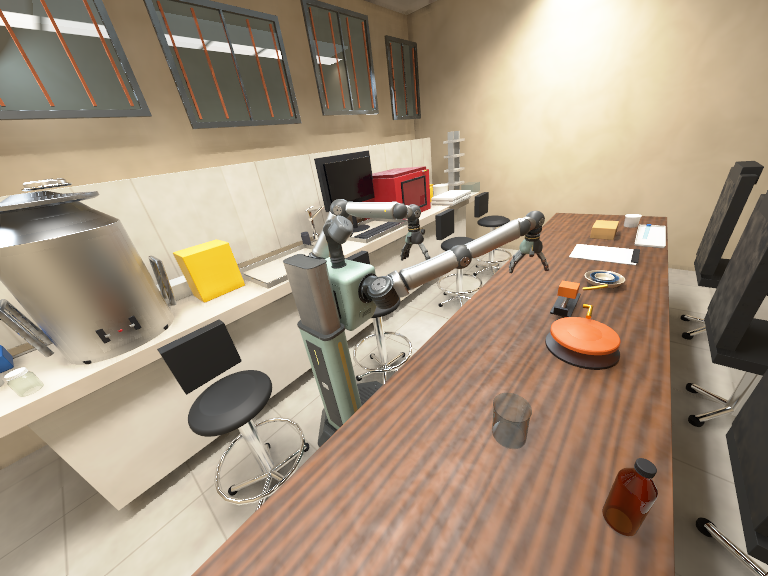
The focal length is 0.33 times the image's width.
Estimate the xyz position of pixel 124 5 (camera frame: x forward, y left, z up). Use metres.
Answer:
(1.855, 1.728, 1.882)

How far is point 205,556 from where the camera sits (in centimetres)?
131.2

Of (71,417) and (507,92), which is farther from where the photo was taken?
(507,92)

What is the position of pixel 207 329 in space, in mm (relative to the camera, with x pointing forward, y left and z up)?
(1278, 810, -190)

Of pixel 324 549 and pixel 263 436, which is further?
pixel 263 436

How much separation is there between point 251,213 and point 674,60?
3.98 m

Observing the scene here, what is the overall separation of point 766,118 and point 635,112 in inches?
34.66

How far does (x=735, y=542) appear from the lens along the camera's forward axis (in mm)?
1130

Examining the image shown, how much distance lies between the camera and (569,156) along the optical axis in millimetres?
3241

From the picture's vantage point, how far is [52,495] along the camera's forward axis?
167.1cm

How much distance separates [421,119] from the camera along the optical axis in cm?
419.0

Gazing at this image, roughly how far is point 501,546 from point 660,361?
942 mm

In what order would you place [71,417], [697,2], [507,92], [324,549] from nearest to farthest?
1. [324,549]
2. [71,417]
3. [697,2]
4. [507,92]

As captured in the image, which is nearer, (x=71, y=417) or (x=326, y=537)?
(x=326, y=537)

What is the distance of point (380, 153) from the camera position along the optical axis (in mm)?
3384

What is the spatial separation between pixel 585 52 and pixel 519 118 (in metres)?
0.77

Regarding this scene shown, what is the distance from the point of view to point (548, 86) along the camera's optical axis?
3.10 m

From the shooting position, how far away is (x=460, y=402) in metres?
1.02

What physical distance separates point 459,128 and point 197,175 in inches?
132.16

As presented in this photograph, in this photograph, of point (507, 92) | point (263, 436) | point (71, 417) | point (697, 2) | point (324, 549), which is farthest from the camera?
point (507, 92)

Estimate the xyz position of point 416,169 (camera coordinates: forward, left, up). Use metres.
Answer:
(2.860, -0.334, 1.217)

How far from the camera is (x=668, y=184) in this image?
2.83 m

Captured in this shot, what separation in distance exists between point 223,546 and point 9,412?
105.4cm
